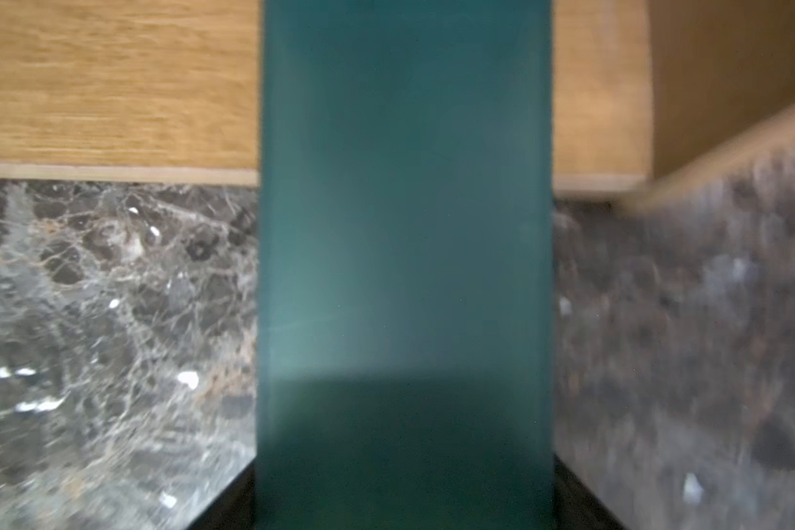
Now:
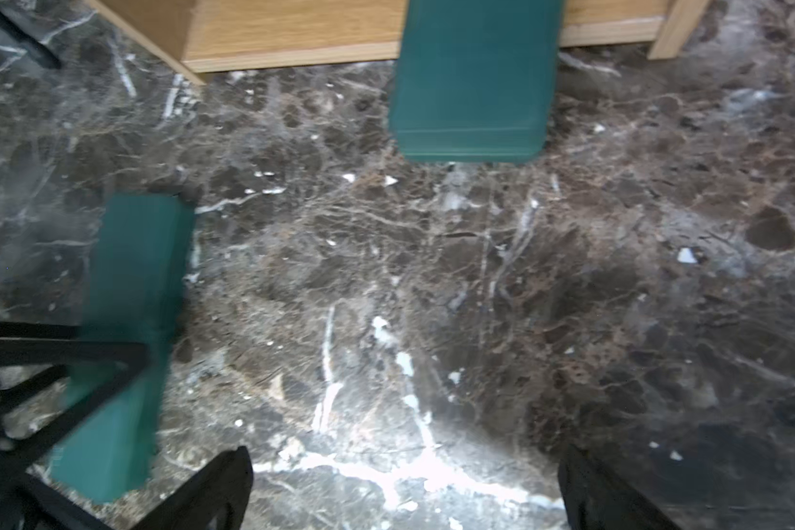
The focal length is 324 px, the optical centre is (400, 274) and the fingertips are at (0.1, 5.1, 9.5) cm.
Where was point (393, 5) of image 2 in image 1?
[231, 102]
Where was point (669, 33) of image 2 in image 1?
[648, 194]
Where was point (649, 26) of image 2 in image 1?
[626, 182]
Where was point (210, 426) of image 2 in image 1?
out of view
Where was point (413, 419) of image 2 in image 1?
out of view
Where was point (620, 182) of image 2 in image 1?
[601, 383]
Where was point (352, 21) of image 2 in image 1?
[154, 122]
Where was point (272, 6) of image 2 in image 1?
out of view
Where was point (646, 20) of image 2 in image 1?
[624, 177]
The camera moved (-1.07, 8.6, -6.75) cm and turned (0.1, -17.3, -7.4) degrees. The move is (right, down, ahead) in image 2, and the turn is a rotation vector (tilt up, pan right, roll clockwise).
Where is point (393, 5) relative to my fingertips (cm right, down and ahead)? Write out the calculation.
In image 1: (231, 102)
Lens distortion: small, but non-square pixels can throw off triangulation
Depth ≈ 18.4 cm
Right of the camera ≈ -0.4 cm
Down from the camera ≈ -14.3 cm
From the fingertips = (right, down, depth) − fingertips = (-0.4, -14.3, 18.4) − (0.1, 5.1, 9.5) = (-0.5, -19.4, 8.9) cm
Between the fingers? no
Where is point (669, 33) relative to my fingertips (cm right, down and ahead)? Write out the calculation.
In image 1: (648, 194)
Lens distortion: small
With the camera's turn undone = (648, 194) rotated by (-0.1, 17.3, 7.4) degrees = (871, 217)
Parallax in x = 871 − 669 = 202 px
Pixels from centre = 871 − 400 = 471 px
Depth = (focal length × move right − pixels from centre × move ahead) / parallax = (324 × (-1.07) − 471 × (-6.75)) / 202 = (-346.68 − (-3179.25)) / 202 = 2832.57 / 202 = 14.0 cm
Right of the camera ≈ 11.7 cm
Down from the camera ≈ -9.8 cm
From the fingertips = (right, down, depth) − fingertips = (11.7, -9.8, 14.0) − (0.1, 5.1, 9.5) = (11.6, -14.9, 4.5) cm
Between the fingers? no
